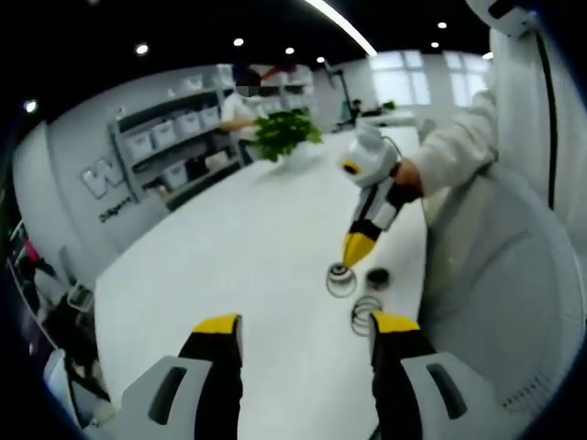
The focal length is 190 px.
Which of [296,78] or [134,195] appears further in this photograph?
[296,78]

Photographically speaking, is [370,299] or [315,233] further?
[315,233]

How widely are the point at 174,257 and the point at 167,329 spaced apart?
0.294 m

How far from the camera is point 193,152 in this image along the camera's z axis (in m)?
2.465

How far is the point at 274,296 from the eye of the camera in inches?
12.58

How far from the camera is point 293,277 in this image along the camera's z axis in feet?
1.147

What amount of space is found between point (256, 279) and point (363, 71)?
217.02 inches

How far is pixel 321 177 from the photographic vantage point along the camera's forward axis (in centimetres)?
76.3

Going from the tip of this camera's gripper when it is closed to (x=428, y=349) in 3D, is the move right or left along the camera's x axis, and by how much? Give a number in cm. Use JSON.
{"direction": "right", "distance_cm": 5.1}

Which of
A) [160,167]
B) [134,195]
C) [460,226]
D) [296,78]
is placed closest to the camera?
[460,226]

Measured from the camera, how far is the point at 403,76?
3.223 m

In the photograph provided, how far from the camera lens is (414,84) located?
3.195 metres

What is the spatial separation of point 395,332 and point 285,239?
1.288 ft

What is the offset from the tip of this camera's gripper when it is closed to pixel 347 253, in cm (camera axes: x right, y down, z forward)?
(5.9, -2.1, 13.5)

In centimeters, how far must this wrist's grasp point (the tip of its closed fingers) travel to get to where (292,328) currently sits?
17.2

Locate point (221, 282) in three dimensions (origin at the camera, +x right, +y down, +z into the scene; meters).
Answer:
(-0.168, 0.124, 0.380)

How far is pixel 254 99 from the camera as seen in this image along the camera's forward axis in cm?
149.1

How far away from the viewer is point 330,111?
4599 mm

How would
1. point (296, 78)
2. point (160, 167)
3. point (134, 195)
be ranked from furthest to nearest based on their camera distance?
point (296, 78) → point (160, 167) → point (134, 195)

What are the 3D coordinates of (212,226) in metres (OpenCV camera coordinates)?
(-0.308, 0.007, 0.637)

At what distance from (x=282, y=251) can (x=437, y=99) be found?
524.9 centimetres

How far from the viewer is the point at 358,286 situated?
0.294 m

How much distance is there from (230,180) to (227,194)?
11.96 inches

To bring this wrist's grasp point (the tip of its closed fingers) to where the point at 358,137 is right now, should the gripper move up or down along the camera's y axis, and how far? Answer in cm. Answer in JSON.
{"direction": "up", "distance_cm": 17.5}

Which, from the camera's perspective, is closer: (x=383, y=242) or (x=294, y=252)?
(x=383, y=242)

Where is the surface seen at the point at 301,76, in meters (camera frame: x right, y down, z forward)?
(0.029, -3.342, 3.468)

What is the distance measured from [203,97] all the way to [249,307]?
273.3 cm
